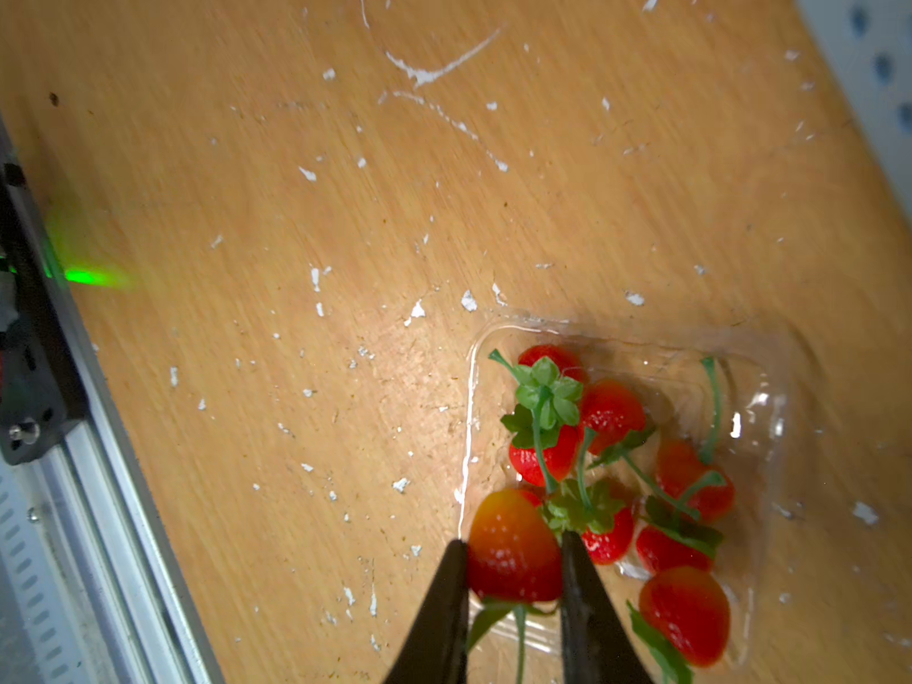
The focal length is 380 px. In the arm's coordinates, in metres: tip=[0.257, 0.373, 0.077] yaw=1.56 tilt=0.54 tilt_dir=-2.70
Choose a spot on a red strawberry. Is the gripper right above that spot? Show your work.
Red strawberry: pixel (513, 571)
Where the gripper would land: (500, 558)
Offset right in the picture ≈ 0.007 m
Offset up in the picture ≈ 0.005 m (measured parallel to the ground, though from here the point appears below the landing spot)
Picture right, in the arm's axes = (cos(yaw), sin(yaw)) = (cos(1.56), sin(1.56)) = (0.011, 1.000)
Picture up, in the arm's axes = (-sin(yaw), cos(yaw)) = (-1.000, 0.011)
Move = offset right · picture right + offset up · picture up = 0.007 · (0.011, 1.000) + 0.005 · (-1.000, 0.011) = (-0.005, 0.007) m
Goal = tip + move = (0.257, 0.373) + (-0.005, 0.007) = (0.252, 0.380) m
Distance to move = √((-0.005)² + 0.007²) = 0.009 m
Lined up (within 0.02 m)? 0.009 < 0.02, so yes
